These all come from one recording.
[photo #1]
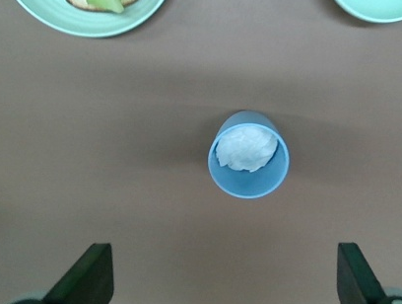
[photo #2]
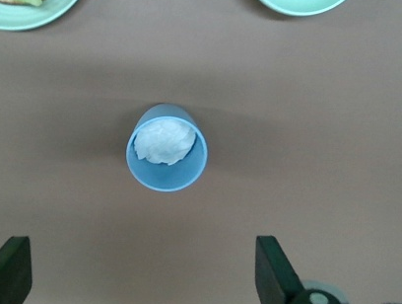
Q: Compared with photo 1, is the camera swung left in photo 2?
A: no
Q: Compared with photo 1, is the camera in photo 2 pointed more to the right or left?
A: right
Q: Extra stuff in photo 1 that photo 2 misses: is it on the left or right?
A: left
